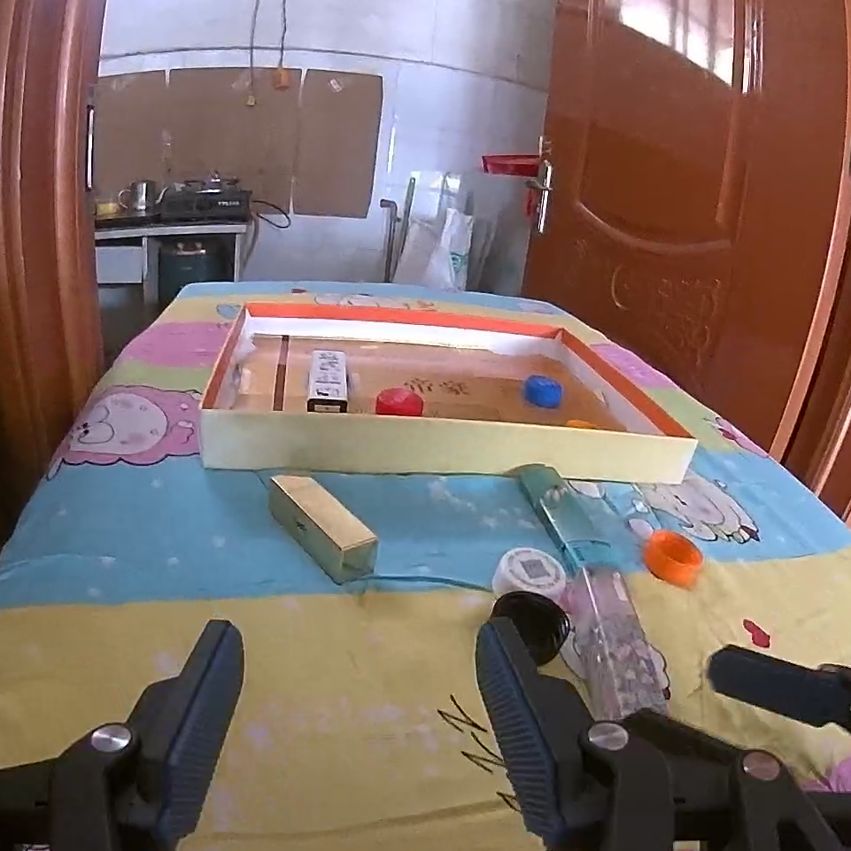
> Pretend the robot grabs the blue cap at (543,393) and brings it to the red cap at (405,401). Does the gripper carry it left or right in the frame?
left
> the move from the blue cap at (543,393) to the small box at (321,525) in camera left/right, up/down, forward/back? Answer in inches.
5.8 in to the left / 3.3 in down / 6.3 in back
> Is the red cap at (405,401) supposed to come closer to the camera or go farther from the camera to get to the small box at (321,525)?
closer
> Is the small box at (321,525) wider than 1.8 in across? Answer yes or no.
no
